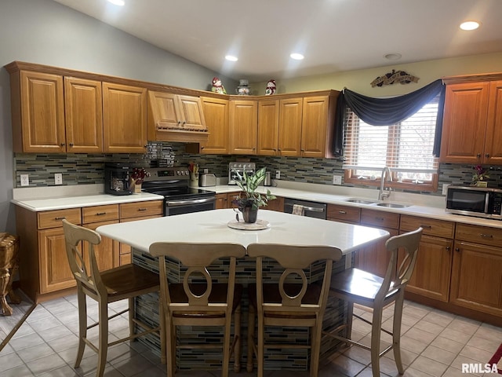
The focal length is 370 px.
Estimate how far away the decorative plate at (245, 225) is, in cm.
260.0
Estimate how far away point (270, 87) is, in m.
5.04
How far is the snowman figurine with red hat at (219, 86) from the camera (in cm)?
501.2
